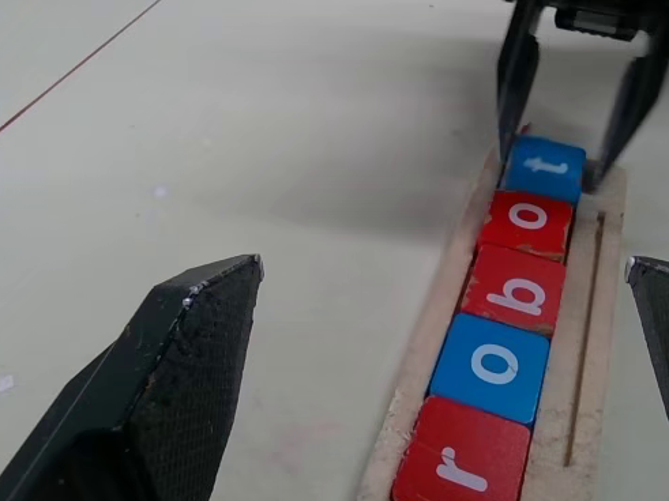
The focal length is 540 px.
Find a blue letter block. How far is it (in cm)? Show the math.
Pixel: (492, 364)
Edges: (441, 350), (541, 382)
Apparent size = sqrt((541 - 441)^2 + (382 - 350)^2) = 105 px
True size: about 3.1 cm
Depth = focal length * true size / apparent size = 540 * 3.1 / 105 = 15.9 cm
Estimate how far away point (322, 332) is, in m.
0.182
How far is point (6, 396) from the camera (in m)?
0.166
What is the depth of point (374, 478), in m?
0.148
